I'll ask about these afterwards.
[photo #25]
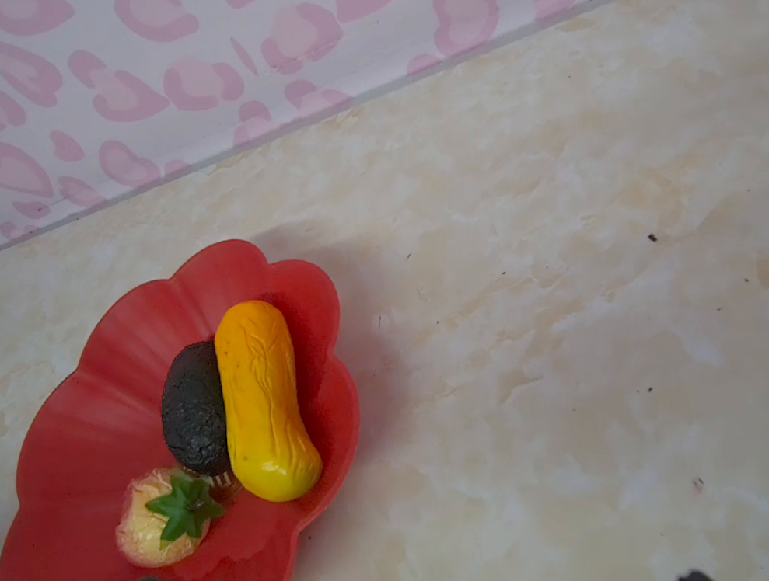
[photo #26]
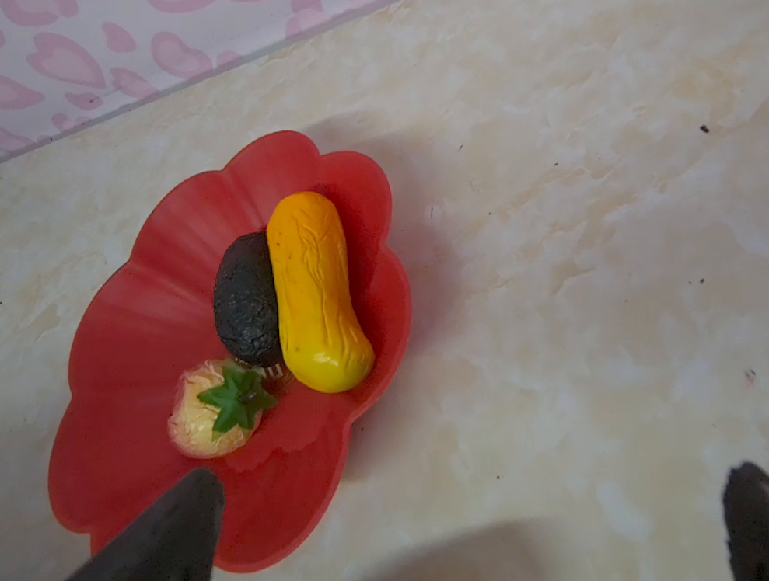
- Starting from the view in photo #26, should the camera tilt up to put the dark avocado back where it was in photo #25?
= yes
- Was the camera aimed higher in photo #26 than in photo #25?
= no
